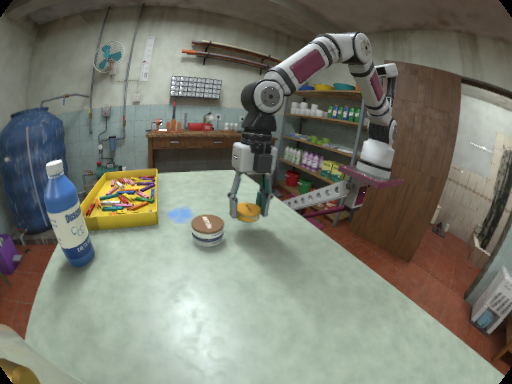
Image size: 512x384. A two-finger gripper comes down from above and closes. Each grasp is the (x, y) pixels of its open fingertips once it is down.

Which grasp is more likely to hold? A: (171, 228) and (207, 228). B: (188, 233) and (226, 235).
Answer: B

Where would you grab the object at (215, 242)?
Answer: [[188, 233], [227, 234]]

